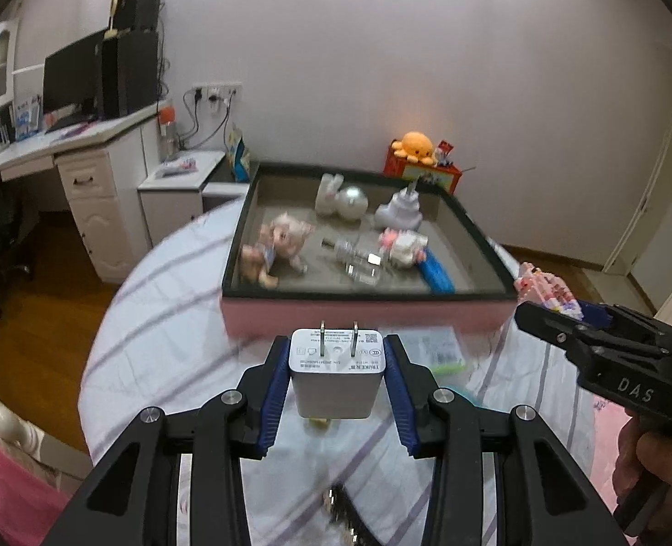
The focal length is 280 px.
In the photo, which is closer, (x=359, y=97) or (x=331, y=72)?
(x=331, y=72)

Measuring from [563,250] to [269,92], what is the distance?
2.46 metres

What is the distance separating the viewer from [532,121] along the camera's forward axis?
114.6 centimetres

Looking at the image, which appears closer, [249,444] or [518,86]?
[249,444]

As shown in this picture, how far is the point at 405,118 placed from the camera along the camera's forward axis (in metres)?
1.18

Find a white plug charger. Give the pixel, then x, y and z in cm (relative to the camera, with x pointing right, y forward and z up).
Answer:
[336,374], at (0.0, 9.5, -3.6)

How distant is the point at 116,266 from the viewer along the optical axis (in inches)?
38.79

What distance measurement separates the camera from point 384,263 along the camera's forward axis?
32.1cm

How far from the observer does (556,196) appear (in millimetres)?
1481

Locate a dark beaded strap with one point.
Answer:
(350,514)

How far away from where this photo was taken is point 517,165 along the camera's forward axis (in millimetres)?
1341

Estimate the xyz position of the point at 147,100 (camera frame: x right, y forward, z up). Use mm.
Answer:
(-815, 841, 741)

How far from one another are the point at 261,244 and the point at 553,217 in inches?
85.91

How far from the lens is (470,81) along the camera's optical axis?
3.385 ft

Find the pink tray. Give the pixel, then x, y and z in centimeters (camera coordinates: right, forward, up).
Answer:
(364, 308), at (2.2, 21.4, -2.7)

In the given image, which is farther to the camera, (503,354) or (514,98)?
(514,98)

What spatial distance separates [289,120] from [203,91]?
444 millimetres

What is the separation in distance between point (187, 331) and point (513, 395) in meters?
0.30

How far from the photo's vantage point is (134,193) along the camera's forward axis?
891 millimetres

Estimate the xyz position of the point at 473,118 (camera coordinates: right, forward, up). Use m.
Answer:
(0.708, 1.169, 0.795)
